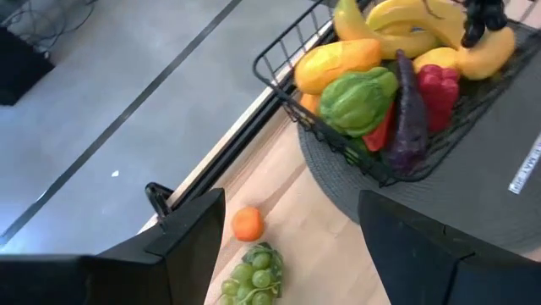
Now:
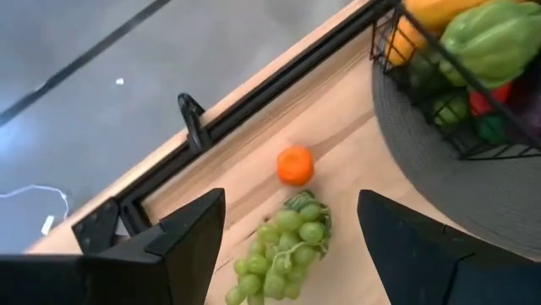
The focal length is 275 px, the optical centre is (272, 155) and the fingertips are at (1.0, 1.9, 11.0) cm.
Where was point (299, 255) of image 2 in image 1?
[254, 301]
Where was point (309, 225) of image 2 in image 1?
[258, 273]
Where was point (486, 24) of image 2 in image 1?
[339, 93]
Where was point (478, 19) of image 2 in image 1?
[333, 90]
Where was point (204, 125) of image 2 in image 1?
[171, 206]
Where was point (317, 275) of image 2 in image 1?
out of view
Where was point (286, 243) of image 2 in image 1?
[242, 293]
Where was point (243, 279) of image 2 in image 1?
out of view
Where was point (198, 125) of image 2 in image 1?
[164, 208]
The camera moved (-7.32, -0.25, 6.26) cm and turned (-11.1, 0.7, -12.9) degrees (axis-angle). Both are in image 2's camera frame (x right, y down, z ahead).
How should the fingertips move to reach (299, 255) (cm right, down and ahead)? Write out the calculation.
In image 1: (254, 301)
Lens distortion: small
With the camera's turn undone = (254, 301) rotated by (11.1, -0.7, 12.9) degrees = (228, 232)
Shift in x = 228 - 299 = -71 px
Pixels from centre = 228 - 272 = -44 px
Depth = (focal length * move right - pixels from centre * move ahead) / shift = (275 * (-7.32) - (-44) * 6.26) / (-71) = (-2013 - (-275.44)) / (-71) = -1737.56 / (-71) = 24.5 cm
Right of the camera = (x - centre x) * depth / focal length = (299 - 272) * 24.5 / 275 = 2.4 cm
Down from the camera = (y - centre y) * depth / focal length = (255 - 155) * 24.5 / 275 = 8.9 cm
Offset = (right, down, depth) - fingertips = (2.4, 8.9, 24.5) - (1.0, 1.9, 11.0) = (1.4, 7.0, 13.5) cm
Would closing now pinch that exact spot? no
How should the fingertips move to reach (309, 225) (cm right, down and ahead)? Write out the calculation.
In image 1: (258, 273)
Lens distortion: small
With the camera's turn undone = (258, 273) rotated by (11.1, -0.7, 12.9) degrees = (237, 209)
Shift in x = 237 - 309 = -72 px
Pixels from centre = 237 - 272 = -35 px
Depth = (focal length * move right - pixels from centre * move ahead) / shift = (275 * (-7.32) - (-35) * 6.26) / (-72) = (-2013 - (-219.1)) / (-72) = -1793.9 / (-72) = 24.9 cm
Right of the camera = (x - centre x) * depth / focal length = (309 - 272) * 24.9 / 275 = 3.4 cm
Down from the camera = (y - centre y) * depth / focal length = (225 - 155) * 24.9 / 275 = 6.3 cm
Offset = (right, down, depth) - fingertips = (3.4, 6.3, 24.9) - (1.0, 1.9, 11.0) = (2.4, 4.4, 13.9) cm
Would closing now pinch that exact spot? no
